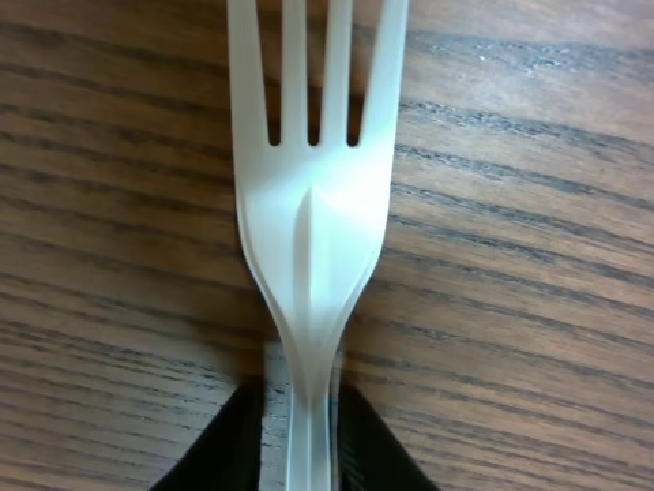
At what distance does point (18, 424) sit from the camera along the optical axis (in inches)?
3.84

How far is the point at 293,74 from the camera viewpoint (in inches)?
2.82

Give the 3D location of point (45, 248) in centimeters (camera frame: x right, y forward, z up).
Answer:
(-5.5, 8.3, -0.1)

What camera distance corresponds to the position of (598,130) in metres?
0.078

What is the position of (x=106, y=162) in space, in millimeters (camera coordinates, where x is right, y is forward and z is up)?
(-40, 77, 15)

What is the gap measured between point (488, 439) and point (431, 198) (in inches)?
2.32

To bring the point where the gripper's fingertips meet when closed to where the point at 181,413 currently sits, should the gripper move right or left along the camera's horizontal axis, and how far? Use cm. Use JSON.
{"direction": "left", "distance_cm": 2.6}

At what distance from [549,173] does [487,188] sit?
0.011 m

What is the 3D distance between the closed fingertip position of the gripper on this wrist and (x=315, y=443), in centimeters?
1.0

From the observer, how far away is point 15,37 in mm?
70

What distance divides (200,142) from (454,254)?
5.1 cm

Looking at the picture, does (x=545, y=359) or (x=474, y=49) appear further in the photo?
(x=545, y=359)

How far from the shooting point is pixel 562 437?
10.2 centimetres

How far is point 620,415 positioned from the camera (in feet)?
0.330

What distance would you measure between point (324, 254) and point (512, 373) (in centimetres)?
4.9

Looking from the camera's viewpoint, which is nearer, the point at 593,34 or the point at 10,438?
the point at 593,34

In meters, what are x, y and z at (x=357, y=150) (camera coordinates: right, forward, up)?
(0.005, 0.076, 0.016)

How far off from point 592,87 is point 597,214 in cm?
2.3

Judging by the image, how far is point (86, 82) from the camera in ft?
0.238

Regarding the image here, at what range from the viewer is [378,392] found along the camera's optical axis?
0.317ft

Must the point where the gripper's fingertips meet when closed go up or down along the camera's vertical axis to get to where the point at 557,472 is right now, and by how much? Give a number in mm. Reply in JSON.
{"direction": "down", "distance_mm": 19}

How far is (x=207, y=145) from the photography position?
0.252 ft

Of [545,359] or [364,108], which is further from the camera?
[545,359]

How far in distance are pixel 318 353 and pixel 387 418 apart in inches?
0.99

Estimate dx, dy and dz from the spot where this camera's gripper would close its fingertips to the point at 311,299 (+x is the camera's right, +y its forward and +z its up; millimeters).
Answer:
(4, -11, 24)
